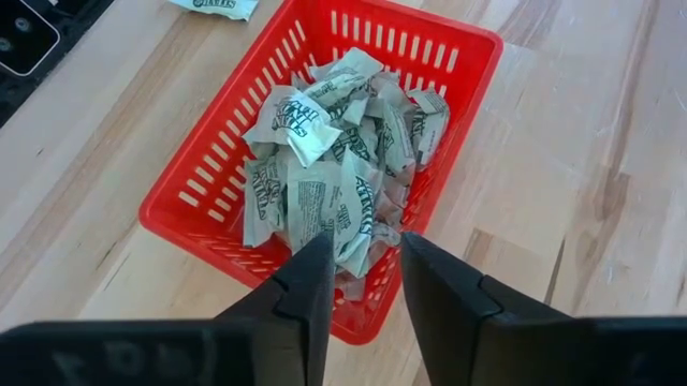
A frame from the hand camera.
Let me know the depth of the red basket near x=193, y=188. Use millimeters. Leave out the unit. 171
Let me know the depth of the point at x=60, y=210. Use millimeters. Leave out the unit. 221
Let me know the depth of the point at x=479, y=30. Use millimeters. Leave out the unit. 168
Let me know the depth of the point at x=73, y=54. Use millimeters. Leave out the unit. 265
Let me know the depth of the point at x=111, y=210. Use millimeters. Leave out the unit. 217
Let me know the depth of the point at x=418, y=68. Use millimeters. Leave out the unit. 198
